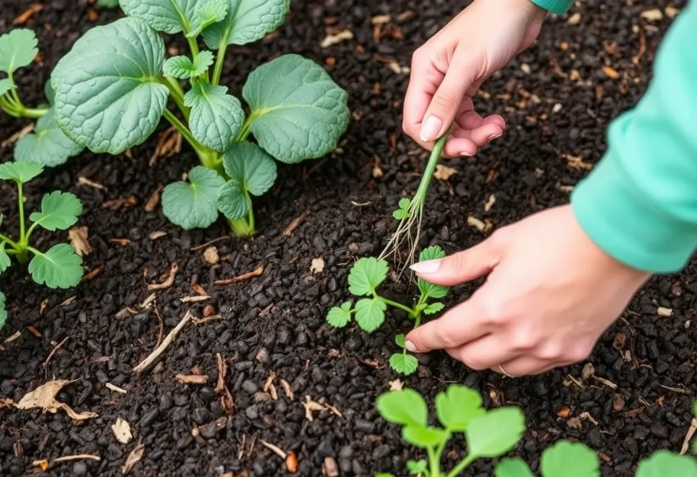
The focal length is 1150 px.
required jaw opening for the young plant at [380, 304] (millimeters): 71
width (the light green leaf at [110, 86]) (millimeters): 78
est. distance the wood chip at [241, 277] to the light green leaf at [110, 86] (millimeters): 158
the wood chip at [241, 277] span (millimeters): 35
